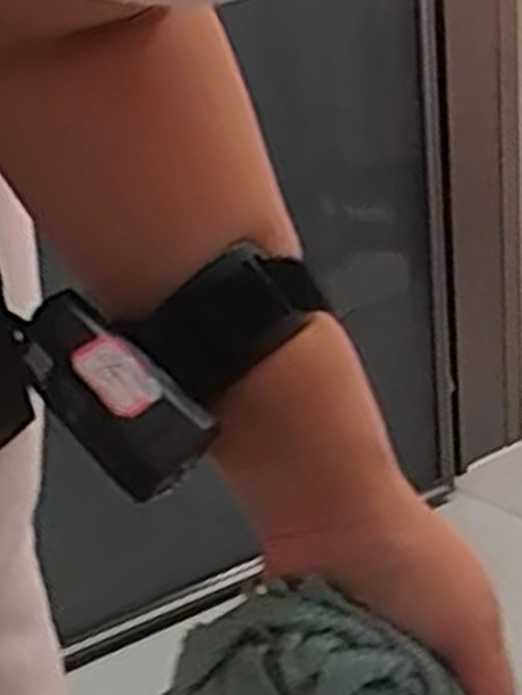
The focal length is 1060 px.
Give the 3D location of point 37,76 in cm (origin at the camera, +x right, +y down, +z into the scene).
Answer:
(-7.6, -9.3, 38.8)

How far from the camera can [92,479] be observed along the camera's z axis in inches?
30.22

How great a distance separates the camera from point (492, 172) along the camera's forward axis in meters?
1.506

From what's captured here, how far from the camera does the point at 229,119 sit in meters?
0.381

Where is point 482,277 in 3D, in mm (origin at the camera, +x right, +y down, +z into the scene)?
(322, -101, 1525)

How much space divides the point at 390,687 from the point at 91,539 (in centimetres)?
45.6

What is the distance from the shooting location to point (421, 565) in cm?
34.9

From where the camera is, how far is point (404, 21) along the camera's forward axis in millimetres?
1310

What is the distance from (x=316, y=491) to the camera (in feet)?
1.172

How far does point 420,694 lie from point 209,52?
23.1 cm

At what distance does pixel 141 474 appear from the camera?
33.7 cm

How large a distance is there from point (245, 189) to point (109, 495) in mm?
432

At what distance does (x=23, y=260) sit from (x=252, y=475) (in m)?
0.203

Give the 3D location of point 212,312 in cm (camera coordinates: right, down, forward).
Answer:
(-1.6, -1.1, 36.1)

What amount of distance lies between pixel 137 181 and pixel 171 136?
19 millimetres

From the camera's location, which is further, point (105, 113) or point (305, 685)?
point (105, 113)

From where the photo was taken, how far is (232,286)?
36.1 centimetres

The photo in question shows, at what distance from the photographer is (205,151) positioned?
375 mm

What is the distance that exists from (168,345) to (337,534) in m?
0.085
